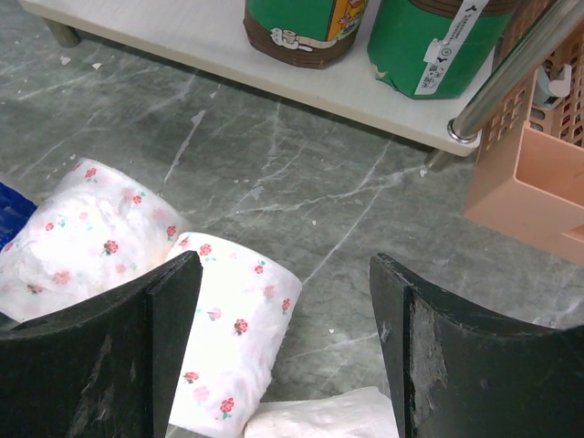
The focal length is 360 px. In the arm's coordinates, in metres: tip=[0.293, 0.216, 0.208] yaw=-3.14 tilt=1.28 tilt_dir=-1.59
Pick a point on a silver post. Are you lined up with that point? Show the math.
Silver post: pixel (554, 26)
Going straight down, the gripper lands at: (284, 301)
Error right in the image ≈ 0.170 m
Error up in the image ≈ 0.163 m
Image right, in the arm's axes = (cos(yaw), sin(yaw)) = (cos(-3.14), sin(-3.14)) = (-1.000, -0.002)
Image up, in the arm's axes = (-sin(yaw), cos(yaw)) = (0.002, -1.000)
Move = error right * image right + error up * image up = 0.170 * (-1.000, -0.002) + 0.163 * (0.002, -1.000) = (-0.170, -0.163) m
New position = tip + move = (0.293, 0.216) + (-0.170, -0.163) = (0.123, 0.053) m
Distance to move = sqrt((-0.170)^2 + (-0.163)^2) = 0.236 m
Lined up (within 0.02 m)? 0.236 >= 0.02, so no
